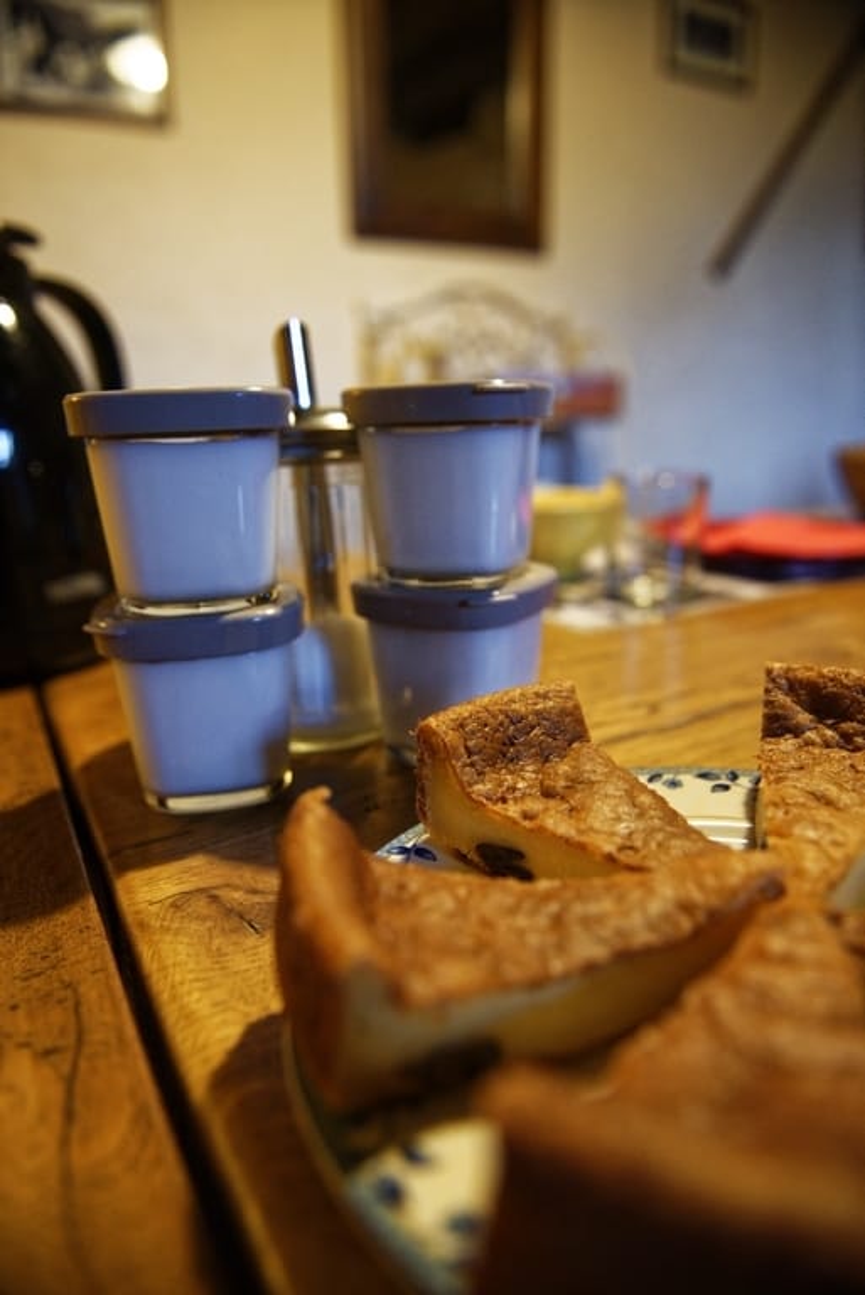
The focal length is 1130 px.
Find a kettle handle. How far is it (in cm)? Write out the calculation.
Pixel: (90, 329)
Endpoints: (49, 277), (125, 383)
Apparent size = √((125 - 49)² + (383 - 277)²) = 130 px
Real size ≈ 6.4 cm
Depth = focal length · real size / apparent size = 1130 · 6.4 / 130 = 55.6 cm
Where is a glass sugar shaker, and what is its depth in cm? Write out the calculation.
Pixel: (324, 560)
Endpoints: (300, 321), (341, 746)
Apparent size = √((341 - 300)² + (746 - 321)²) = 427 px
Real size ≈ 16.1 cm
Depth = focal length · real size / apparent size = 1130 · 16.1 / 427 = 42.6 cm
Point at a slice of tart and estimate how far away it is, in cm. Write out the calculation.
Pixel: (479, 956)
Endpoints: (282, 977), (778, 891)
Apparent size = √((778 - 282)² + (977 - 891)²) = 503 px
Real size ≈ 11.0 cm
Depth = focal length · real size / apparent size = 1130 · 11.0 / 503 = 24.7 cm
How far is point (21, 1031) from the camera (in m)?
0.268
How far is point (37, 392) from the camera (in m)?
0.515
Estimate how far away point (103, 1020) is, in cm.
26.9
